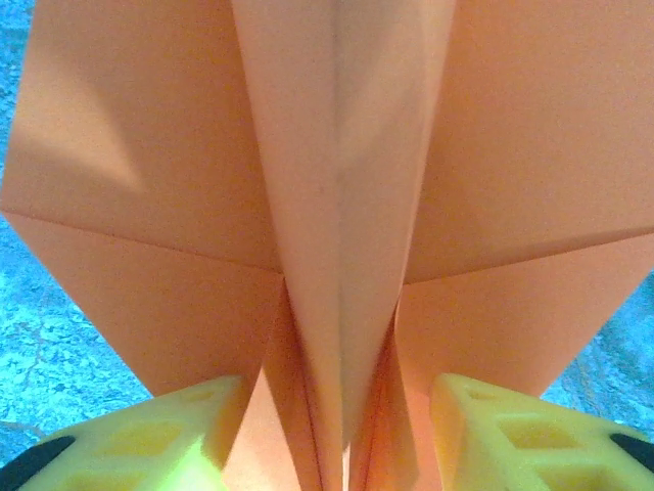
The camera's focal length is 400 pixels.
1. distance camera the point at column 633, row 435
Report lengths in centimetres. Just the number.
6.3
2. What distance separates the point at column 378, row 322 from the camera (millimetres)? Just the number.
81
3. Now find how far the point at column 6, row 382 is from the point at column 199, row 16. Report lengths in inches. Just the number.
4.4
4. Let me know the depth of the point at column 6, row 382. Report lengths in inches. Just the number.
4.4
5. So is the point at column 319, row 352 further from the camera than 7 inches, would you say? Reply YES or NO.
NO
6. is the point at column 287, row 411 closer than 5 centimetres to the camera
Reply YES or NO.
NO
